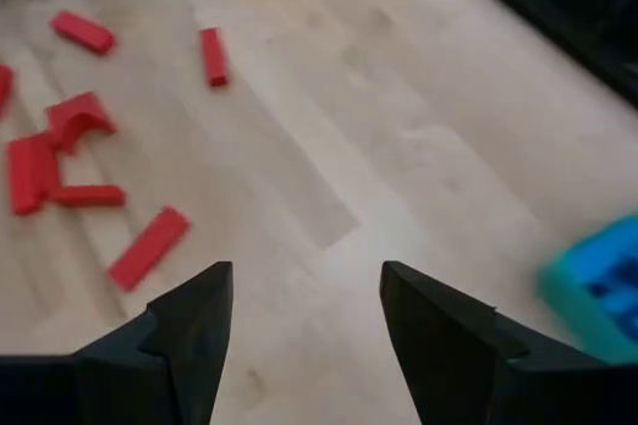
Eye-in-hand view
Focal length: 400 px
Operator: If a tool sweeps the blue block at (592, 258) rightward in the camera image, does the blue block at (592, 258) get closer to the red block at (168, 227)?
A. yes
B. no
Robot: B
Operator: To help someone find the blue block at (592, 258), should I tell them to look left of the red block at (168, 227) in the image?
A. no
B. yes
Robot: A
